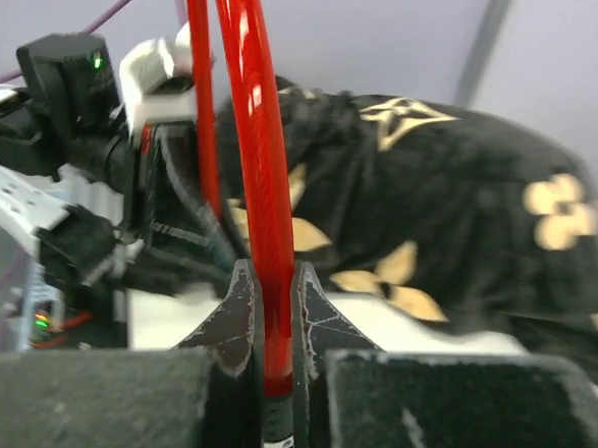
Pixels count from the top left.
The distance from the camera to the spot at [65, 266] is 50 cm.
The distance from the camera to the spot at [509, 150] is 60 cm.
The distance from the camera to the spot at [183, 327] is 59 cm.
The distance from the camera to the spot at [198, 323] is 60 cm.
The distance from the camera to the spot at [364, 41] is 81 cm.
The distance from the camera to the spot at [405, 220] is 58 cm.
